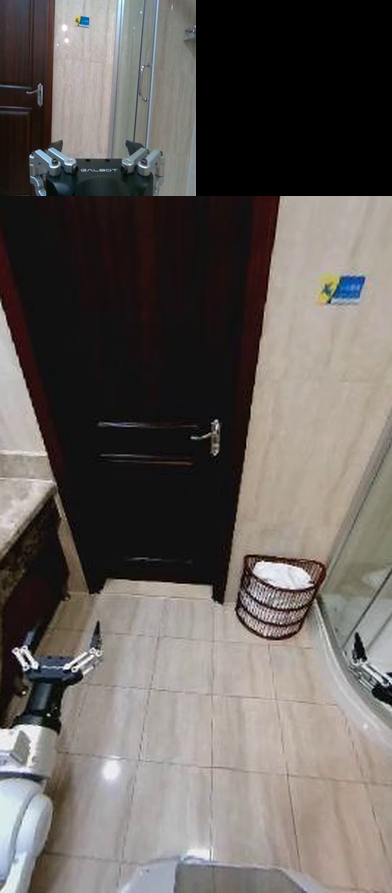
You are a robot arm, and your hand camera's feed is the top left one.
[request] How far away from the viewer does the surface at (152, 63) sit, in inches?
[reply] 30.6
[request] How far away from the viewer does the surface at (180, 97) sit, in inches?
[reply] 55.5
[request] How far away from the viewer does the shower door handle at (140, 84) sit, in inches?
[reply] 31.8
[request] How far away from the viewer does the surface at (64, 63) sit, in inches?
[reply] 43.5
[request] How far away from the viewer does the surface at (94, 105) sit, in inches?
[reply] 47.0
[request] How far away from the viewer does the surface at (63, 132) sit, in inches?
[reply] 44.9
